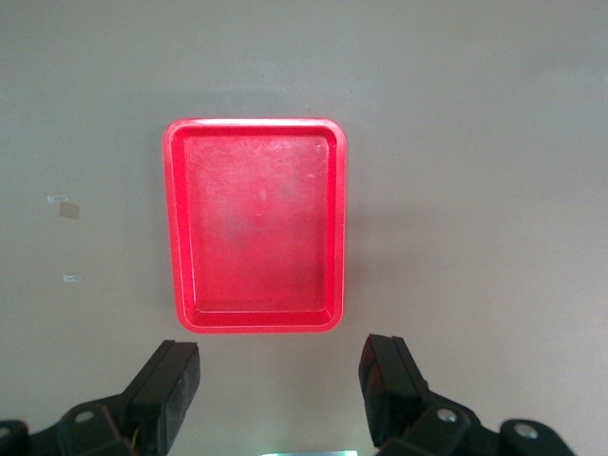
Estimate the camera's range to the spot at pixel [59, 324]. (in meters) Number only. 0.613
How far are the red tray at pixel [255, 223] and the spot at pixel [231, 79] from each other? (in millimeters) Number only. 217
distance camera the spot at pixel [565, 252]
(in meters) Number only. 0.599
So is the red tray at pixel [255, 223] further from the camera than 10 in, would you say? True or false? true
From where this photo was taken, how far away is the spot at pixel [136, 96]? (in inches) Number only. 21.2
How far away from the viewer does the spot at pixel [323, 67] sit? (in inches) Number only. 21.1
